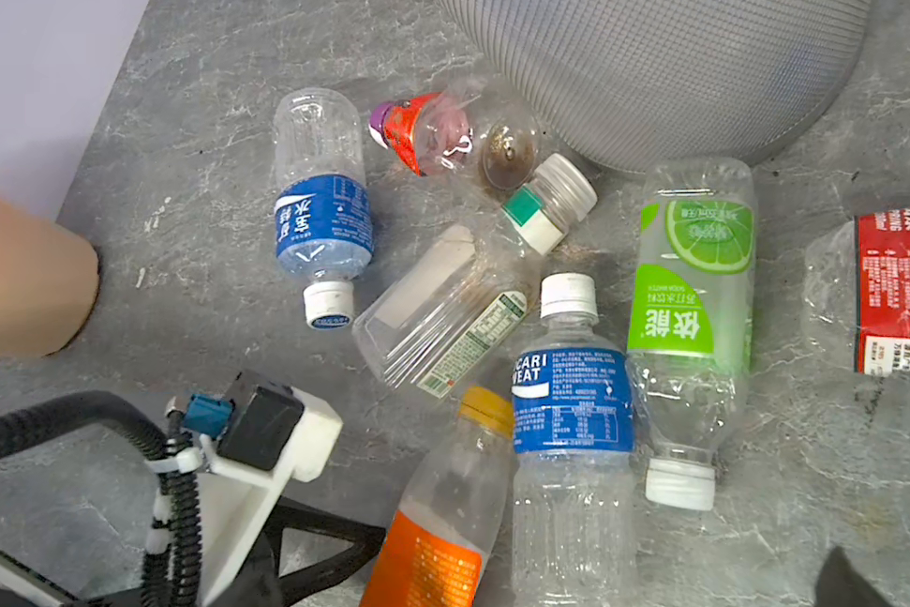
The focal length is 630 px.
**Question:** For my depth test, please say which of the Pocari bottle seen at <570, 381> and the white-capped blue bottle seen at <320, 213> is the farther object.
**Answer:** white-capped blue bottle

**Question:** The white-capped blue bottle seen at <320, 213>, length end to end, in inches? Leave out the unit.
**Answer:** 6.6

**Question:** Can I get the width of the white-capped blue bottle seen at <320, 213>, in inches? Leave out the unit.
**Answer:** 2.5

**Question:** Now find how far the white-capped blue bottle seen at <320, 213> is from the Pocari bottle seen at <570, 381>. (in inches) Leave out the unit.
**Answer:** 8.4

**Question:** what depth is the white cap seen at <682, 483> at
(in inches) Leave out the unit.
**Answer:** 11.6

